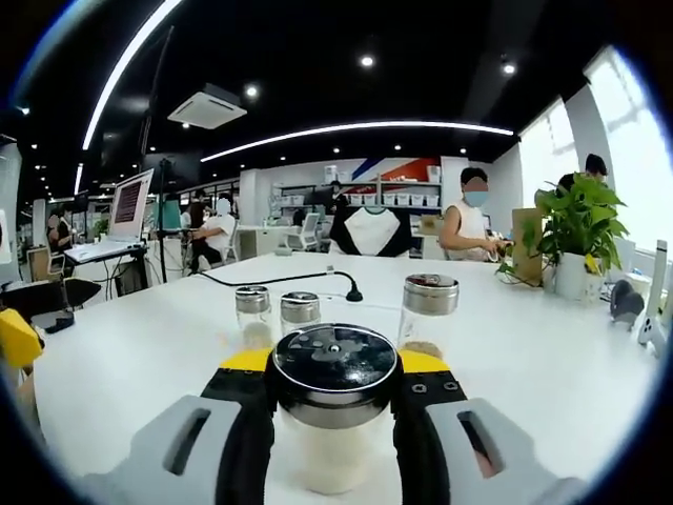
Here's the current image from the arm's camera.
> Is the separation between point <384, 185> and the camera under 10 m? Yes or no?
Yes
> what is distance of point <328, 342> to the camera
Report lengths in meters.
Roughly 0.1 m
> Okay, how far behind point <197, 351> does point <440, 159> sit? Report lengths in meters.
Roughly 4.2 m
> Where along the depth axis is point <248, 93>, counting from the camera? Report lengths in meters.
Roughly 2.4 m
